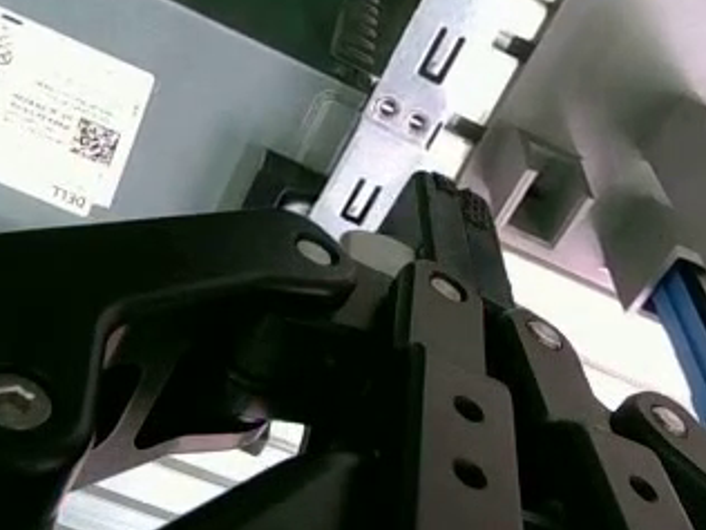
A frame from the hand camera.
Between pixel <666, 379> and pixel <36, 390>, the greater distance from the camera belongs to pixel <666, 379>.
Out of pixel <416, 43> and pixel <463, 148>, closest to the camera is pixel <416, 43>.
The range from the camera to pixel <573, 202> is 34.3 cm.
